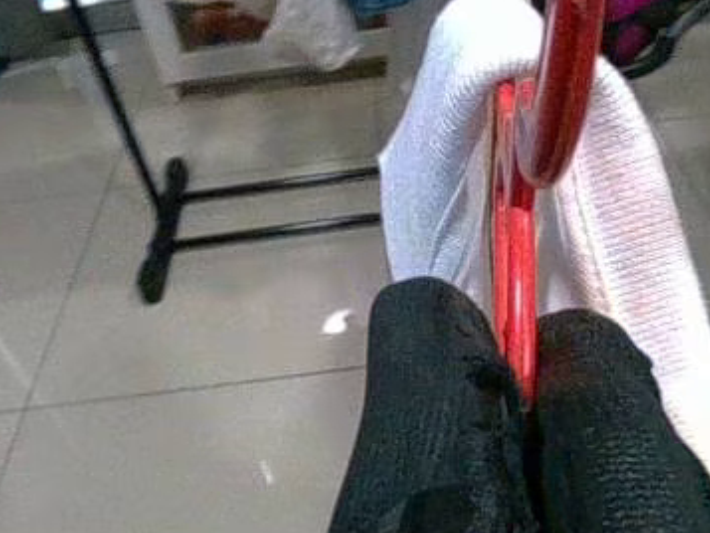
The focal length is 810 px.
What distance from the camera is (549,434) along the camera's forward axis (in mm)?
70

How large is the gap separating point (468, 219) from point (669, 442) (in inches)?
2.20

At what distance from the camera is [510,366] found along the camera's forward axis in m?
0.08

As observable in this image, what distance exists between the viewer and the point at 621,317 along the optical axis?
0.363 ft

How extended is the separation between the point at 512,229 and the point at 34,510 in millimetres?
1038

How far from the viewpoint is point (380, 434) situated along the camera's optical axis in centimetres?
6.9

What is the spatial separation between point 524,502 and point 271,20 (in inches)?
41.97

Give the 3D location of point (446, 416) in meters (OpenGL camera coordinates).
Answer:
(0.008, -0.013, -0.067)

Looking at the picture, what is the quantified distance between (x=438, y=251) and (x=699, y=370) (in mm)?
42

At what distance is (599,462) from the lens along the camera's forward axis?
0.06 metres

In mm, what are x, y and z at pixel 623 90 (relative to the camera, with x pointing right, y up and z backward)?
(41, 27, -120)

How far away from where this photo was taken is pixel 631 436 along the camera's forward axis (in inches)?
2.57

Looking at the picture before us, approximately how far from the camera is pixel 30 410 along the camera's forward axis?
1128 millimetres

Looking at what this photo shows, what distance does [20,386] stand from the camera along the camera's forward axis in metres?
1.16

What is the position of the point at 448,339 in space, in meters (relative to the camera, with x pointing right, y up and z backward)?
(0.009, -0.007, -0.079)

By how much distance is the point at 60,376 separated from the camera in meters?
1.16
